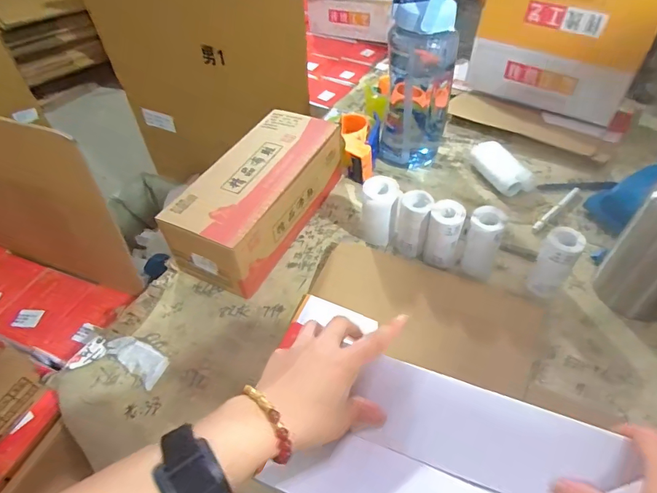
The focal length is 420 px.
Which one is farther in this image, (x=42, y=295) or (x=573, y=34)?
(x=573, y=34)

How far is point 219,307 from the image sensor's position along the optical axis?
1.940ft

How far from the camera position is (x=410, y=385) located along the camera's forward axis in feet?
1.179

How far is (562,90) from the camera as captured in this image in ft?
2.823

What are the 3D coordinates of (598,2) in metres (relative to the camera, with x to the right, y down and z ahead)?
(0.488, -0.440, 0.764)

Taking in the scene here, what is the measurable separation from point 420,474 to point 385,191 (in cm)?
38.4

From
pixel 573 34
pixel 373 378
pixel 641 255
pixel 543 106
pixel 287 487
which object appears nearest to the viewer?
pixel 287 487

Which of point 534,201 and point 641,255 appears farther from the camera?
point 534,201

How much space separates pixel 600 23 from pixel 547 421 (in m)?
0.772

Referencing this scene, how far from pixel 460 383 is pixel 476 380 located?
16.2 cm

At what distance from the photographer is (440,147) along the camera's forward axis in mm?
832

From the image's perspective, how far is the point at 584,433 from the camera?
0.328 metres

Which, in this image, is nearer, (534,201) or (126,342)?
(126,342)

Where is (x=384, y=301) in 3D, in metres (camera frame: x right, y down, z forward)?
(0.077, 0.076, 0.580)

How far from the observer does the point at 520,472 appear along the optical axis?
0.338m

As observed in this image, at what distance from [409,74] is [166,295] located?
20.05 inches

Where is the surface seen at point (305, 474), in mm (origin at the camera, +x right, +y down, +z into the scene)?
(-18, 178, 329)

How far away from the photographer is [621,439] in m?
0.317

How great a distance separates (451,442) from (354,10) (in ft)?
4.832

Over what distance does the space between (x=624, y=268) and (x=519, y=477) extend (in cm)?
35.0

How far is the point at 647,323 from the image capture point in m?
0.560

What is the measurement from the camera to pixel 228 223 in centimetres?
55.5

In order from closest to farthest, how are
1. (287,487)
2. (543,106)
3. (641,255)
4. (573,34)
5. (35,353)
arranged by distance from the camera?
(287,487) → (641,255) → (35,353) → (573,34) → (543,106)
